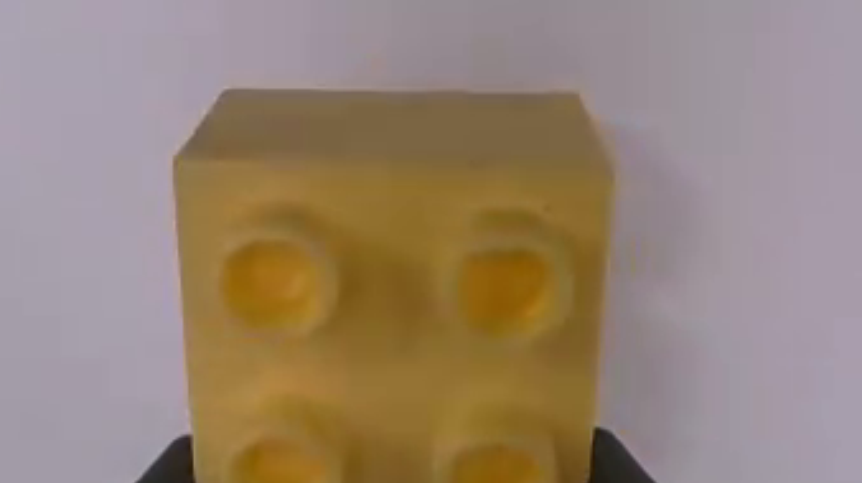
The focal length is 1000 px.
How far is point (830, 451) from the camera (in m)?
0.25
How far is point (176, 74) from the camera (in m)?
0.27
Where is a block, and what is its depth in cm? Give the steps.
Location: (395, 252)
Endpoints: (186, 336), (598, 336)
Size in pixels = 598 - 186 = 412 px
Actual size ≈ 3.1 cm
Depth = focal length * actual size / size in pixels = 1000 * 3.1 / 412 = 7.5 cm
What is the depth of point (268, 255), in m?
0.07
